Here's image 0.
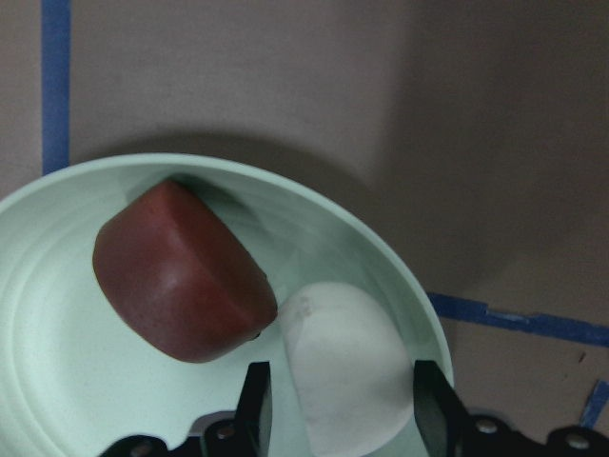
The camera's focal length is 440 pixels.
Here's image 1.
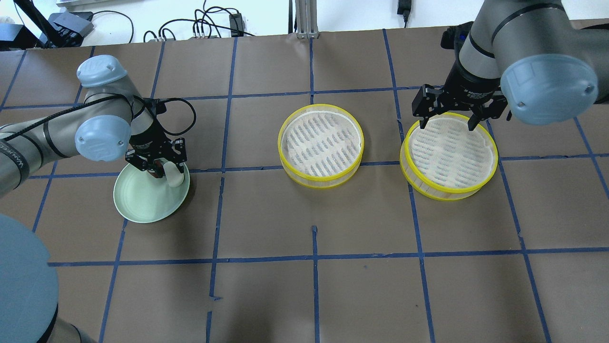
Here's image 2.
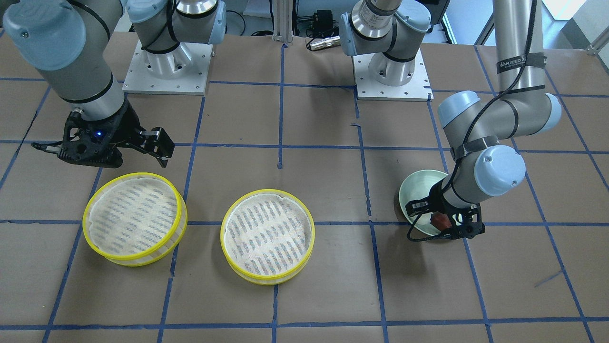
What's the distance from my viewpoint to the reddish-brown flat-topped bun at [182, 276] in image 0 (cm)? 13.3 centimeters
